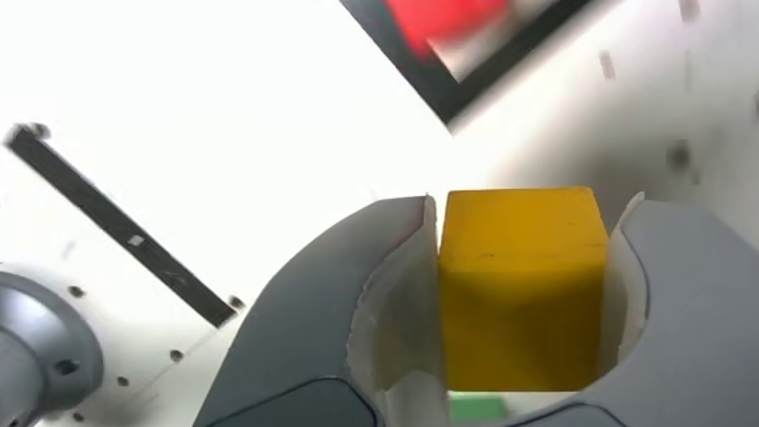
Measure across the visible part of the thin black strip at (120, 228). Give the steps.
Actual span ~ 14.9 cm
Opposite edges: (16, 128), (220, 324)
Span in the image = sqrt((220 - 16)**2 + (324 - 128)**2) = 283 px
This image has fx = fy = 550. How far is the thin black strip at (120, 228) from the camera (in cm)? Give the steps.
Distance = focal length * actual span / span in the image = 550 * 14.9 / 283 = 29.0 cm
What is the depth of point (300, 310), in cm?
8.8
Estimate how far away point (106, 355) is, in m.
0.356
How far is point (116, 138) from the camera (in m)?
0.284
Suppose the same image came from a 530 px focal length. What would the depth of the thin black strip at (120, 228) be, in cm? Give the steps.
Distance = focal length * actual span / span in the image = 530 * 14.9 / 283 = 27.9 cm
